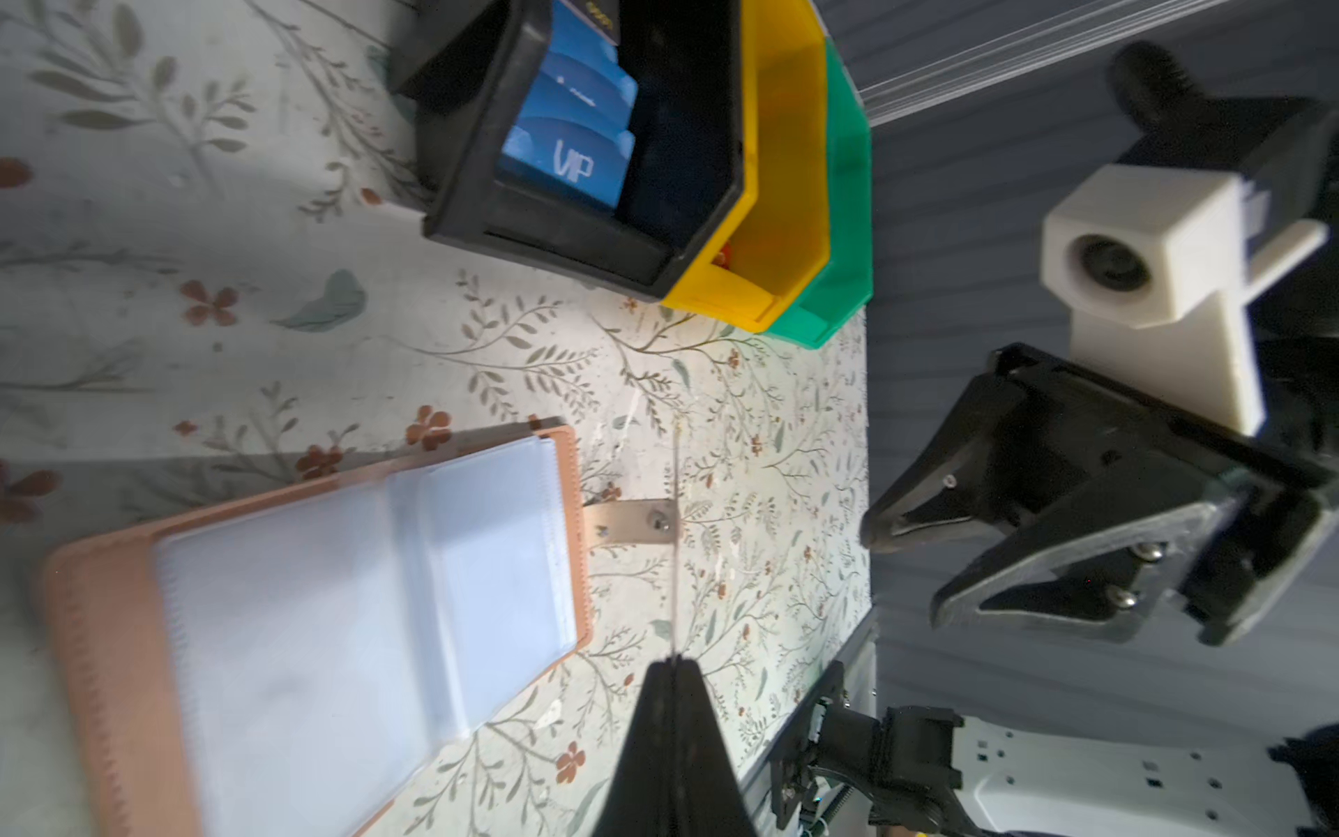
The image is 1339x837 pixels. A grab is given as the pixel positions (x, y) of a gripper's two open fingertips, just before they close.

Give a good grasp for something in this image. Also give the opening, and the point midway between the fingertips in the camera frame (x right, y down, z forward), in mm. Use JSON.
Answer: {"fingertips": [[615, 563], [629, 474]], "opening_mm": 42, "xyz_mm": [-24, 48, 240]}

